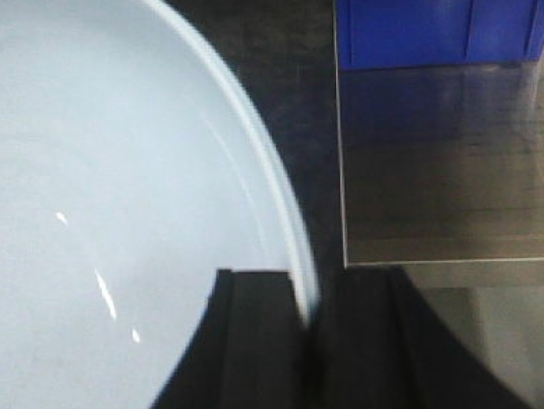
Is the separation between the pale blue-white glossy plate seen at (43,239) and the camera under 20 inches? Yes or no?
Yes.
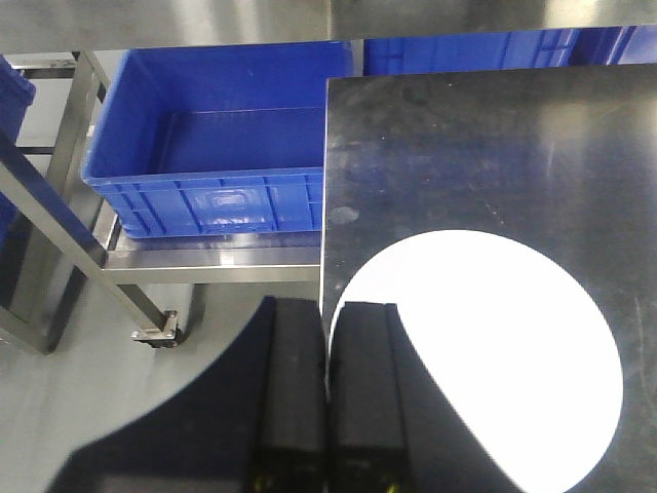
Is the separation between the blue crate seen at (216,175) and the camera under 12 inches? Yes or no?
No.
